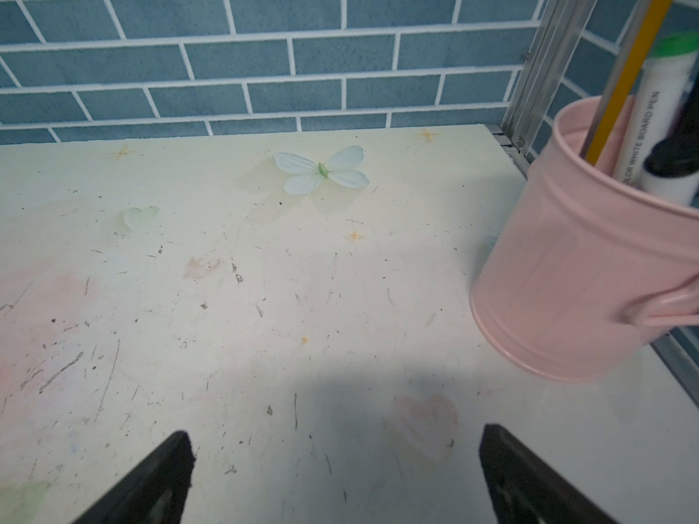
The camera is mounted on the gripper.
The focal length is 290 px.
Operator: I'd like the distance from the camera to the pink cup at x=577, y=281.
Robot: 14.1 centimetres
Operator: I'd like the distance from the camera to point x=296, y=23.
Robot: 34.4 centimetres
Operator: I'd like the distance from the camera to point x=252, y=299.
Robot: 21.8 centimetres
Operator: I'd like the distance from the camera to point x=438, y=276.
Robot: 23.8 centimetres
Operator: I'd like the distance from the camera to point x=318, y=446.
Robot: 15.6 centimetres
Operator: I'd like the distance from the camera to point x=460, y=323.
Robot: 21.0 centimetres
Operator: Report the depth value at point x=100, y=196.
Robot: 30.0 centimetres
